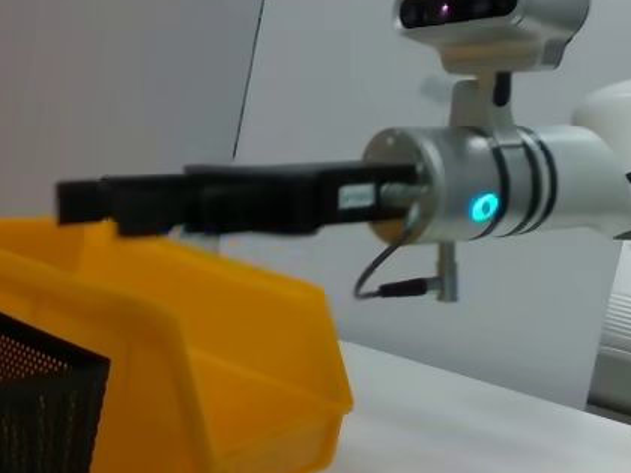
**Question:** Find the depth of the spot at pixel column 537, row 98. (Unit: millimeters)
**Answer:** 882 mm

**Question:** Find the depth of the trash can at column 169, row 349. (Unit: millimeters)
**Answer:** 421 mm

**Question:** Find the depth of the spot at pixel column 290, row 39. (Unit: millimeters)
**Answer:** 948 mm

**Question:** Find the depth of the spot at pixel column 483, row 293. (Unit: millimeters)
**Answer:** 920 mm

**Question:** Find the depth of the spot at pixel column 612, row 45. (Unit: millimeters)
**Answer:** 857 mm

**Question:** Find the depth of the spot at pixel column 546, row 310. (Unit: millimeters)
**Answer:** 904 mm

